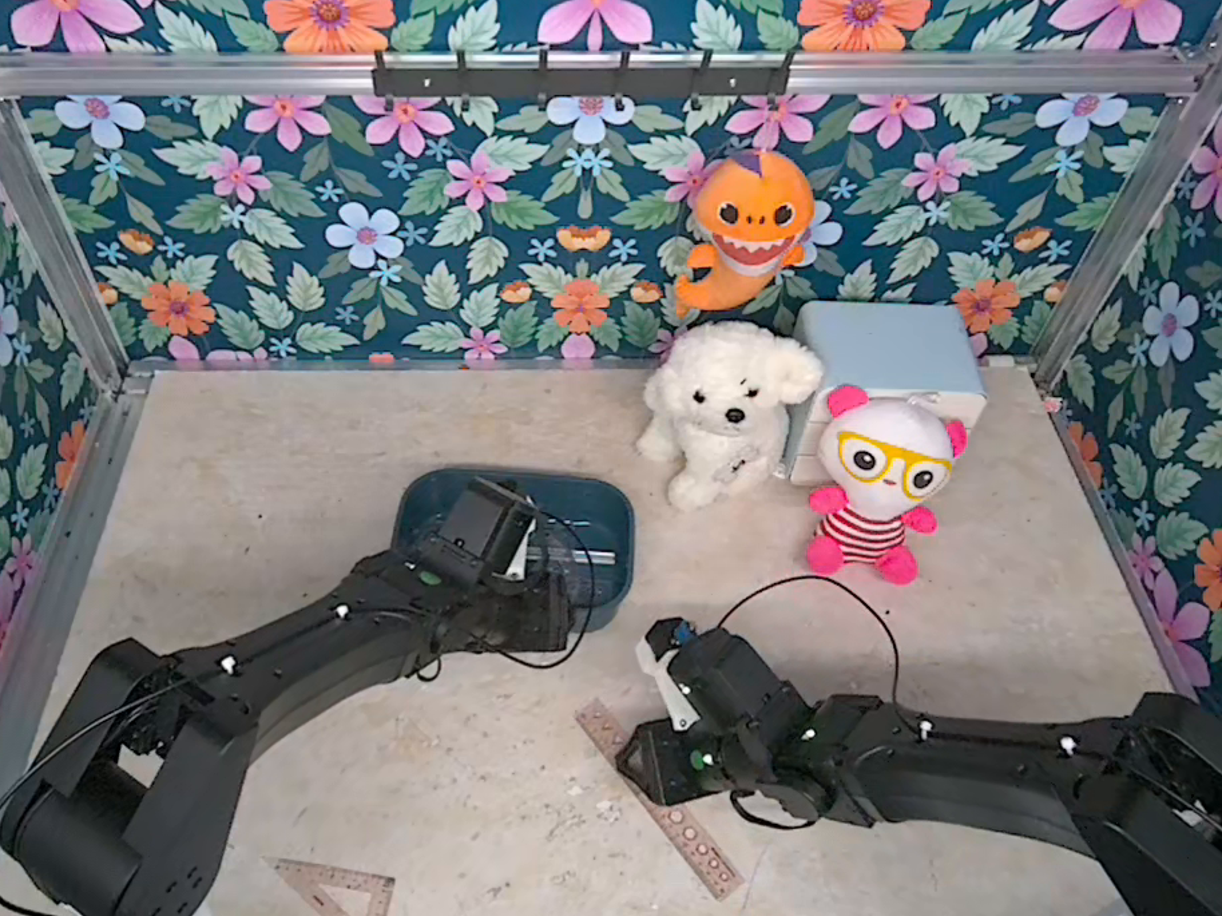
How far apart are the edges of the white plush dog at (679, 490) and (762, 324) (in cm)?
21.0
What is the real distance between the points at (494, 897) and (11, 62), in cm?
90.5
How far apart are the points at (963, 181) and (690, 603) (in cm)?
55.0
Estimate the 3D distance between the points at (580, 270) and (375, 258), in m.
0.243
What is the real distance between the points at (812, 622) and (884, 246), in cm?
44.9
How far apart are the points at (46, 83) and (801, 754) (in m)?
0.900
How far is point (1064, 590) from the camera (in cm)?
103.3
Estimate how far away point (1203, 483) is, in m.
0.998
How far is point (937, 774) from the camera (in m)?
0.572
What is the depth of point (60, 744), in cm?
48.5
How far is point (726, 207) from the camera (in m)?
0.992
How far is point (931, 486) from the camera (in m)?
0.956
